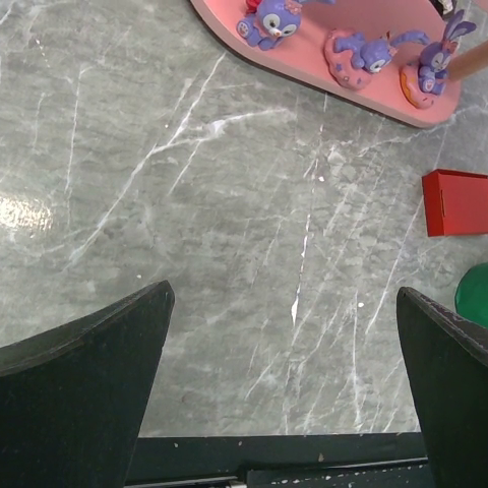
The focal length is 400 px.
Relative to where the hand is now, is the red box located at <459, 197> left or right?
My answer: right.
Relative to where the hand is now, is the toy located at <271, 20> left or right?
My answer: left.
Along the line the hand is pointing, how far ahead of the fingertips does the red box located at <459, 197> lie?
11.9 in or so.
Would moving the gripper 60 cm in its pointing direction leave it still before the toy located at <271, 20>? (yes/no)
no
